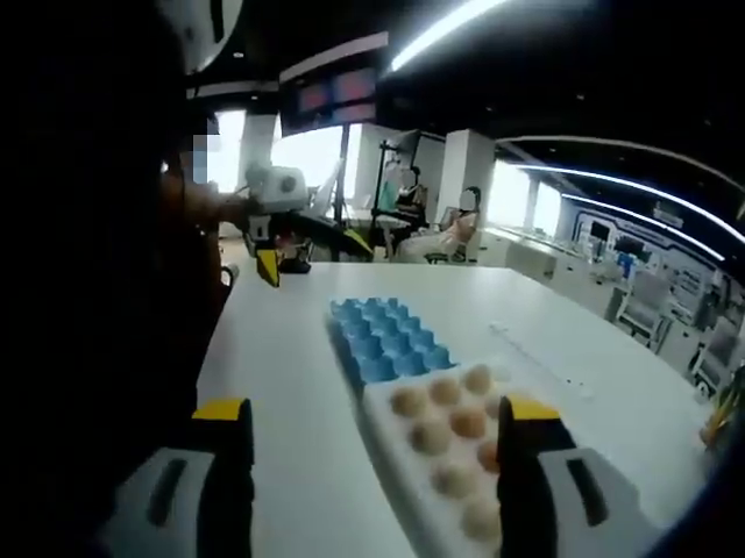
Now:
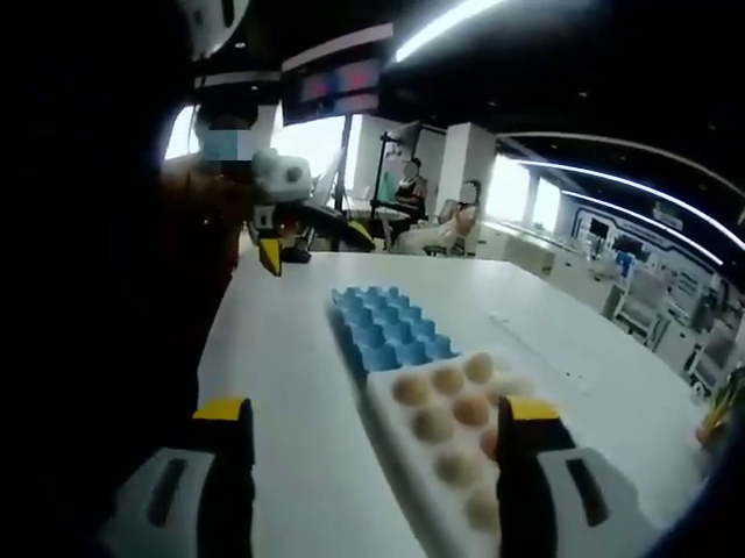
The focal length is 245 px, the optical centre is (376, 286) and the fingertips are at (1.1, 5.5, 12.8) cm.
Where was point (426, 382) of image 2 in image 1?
[423, 394]
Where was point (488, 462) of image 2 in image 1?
[485, 473]
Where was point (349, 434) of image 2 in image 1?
[347, 445]
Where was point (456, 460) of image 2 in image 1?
[453, 473]
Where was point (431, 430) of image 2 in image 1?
[428, 443]
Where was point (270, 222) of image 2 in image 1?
[266, 233]
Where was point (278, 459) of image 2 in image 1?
[278, 467]
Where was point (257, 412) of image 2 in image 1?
[257, 413]
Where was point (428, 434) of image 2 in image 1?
[425, 446]
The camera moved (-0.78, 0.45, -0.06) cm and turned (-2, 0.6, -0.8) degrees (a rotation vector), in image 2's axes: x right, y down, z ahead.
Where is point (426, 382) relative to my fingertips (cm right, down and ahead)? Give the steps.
Same point in image 1: (423, 394)
Lens distortion: small
With the camera's turn undone = (423, 394) rotated by (2, -0.6, 0.8) degrees = (418, 384)
Parallax in x = 418 - 426 = -8 px, too small to triangulate
Estimated depth ≈ 26.5 cm
Right of the camera ≈ 5.9 cm
Down from the camera ≈ 11.2 cm
From the fingertips = (right, down, depth) - fingertips = (5.9, 11.2, 26.5) - (1.1, 5.5, 12.8) = (4.8, 5.7, 13.7) cm
Between the fingers? no
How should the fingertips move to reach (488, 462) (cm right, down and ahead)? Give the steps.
Same point in image 1: (485, 473)
Lens distortion: large, but it has little effect on this depth
With the camera's turn undone = (485, 473) rotated by (2, -0.6, 0.8) degrees = (477, 460)
Parallax in x = 477 - 488 = -11 px
Pixels from centre = 477 - 376 = 101 px
Depth = (focal length * move right - pixels from centre * move ahead) / parallax = (245 * (-0.78) - 101 * (-0.06)) / (-11) = (-191.1 - (-6.06)) / (-11) = -185.04 / (-11) = 16.8 cm
Right of the camera ≈ 10.6 cm
Down from the camera ≈ 16.6 cm
From the fingertips = (right, down, depth) - fingertips = (10.6, 16.6, 16.8) - (1.1, 5.5, 12.8) = (9.5, 11.1, 4.0) cm
Between the fingers? no
